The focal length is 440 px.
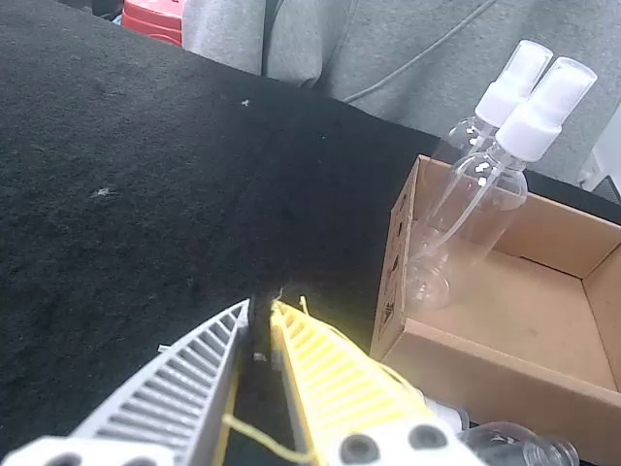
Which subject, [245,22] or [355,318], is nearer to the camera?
[355,318]

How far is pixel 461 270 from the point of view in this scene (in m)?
0.300

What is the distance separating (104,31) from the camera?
43.6 centimetres

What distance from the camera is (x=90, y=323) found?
228 millimetres

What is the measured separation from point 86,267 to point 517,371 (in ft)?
0.742

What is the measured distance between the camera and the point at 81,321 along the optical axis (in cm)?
22.8

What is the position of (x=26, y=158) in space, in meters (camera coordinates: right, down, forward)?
(-0.187, -0.047, 0.301)

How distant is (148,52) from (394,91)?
0.294 m

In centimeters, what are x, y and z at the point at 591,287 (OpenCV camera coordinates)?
(21.2, 4.4, 32.2)

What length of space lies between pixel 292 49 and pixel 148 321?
390mm

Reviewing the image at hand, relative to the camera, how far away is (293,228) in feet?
1.000

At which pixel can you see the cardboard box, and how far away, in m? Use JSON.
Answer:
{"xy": [505, 359], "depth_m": 0.193}

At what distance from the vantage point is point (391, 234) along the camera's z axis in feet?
1.022

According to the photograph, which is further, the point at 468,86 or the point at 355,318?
the point at 468,86

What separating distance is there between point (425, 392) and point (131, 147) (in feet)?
0.851

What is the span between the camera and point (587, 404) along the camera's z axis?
0.632 ft

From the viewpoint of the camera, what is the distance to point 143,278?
0.252 meters

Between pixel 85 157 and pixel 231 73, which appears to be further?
pixel 231 73
